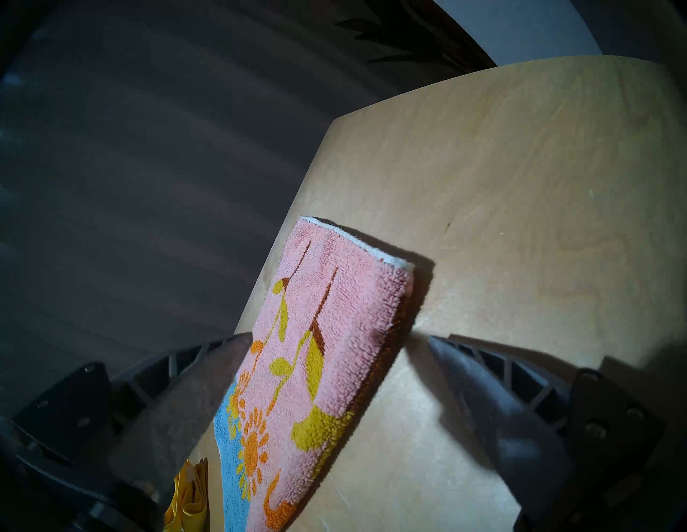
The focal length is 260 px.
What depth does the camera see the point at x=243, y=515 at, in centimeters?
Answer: 21.7 cm
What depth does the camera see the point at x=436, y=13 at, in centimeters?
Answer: 64.0 cm
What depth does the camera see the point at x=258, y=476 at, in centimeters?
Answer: 21.7 cm
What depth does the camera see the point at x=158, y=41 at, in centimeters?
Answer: 66.2 cm
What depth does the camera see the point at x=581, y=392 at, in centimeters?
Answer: 4.6 cm
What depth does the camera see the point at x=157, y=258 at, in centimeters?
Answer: 94.4 cm
